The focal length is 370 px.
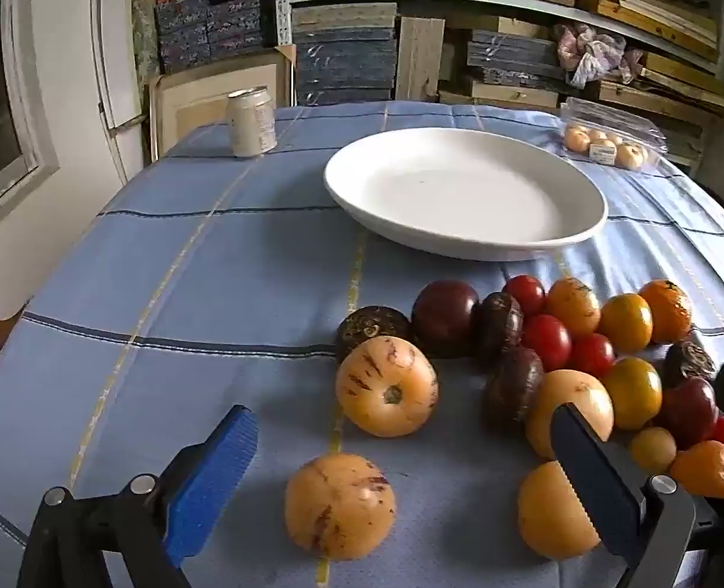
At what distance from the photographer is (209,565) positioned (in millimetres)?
118

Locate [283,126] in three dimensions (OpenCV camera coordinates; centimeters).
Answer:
(-13.4, -27.4, 54.8)

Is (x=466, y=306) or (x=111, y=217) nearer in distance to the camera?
(x=466, y=306)

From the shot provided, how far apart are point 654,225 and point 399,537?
39.1 centimetres

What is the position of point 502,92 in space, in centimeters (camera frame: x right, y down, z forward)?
(50.7, -76.6, 115.1)

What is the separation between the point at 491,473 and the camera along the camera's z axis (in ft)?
0.477

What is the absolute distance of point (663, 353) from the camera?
18.2cm

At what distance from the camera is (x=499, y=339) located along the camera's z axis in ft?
0.551

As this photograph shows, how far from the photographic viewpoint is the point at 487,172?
0.366 meters

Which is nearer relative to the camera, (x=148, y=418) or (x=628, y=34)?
(x=148, y=418)

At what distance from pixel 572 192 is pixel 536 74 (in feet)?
3.809

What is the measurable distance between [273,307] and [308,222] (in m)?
0.103

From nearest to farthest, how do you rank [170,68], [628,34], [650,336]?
[650,336], [628,34], [170,68]

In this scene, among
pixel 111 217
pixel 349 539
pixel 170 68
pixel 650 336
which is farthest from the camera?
pixel 170 68

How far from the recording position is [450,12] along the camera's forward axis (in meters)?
1.071

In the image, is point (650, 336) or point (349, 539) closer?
point (349, 539)

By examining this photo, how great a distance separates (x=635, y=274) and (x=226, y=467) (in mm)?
313

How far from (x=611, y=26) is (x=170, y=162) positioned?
5.015ft

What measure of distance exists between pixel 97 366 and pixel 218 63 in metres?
1.375

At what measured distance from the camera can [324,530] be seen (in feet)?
0.354

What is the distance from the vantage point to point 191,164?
44.7 cm

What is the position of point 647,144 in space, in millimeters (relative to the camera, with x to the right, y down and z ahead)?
(420, -234, 391)

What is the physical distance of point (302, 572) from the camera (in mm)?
118
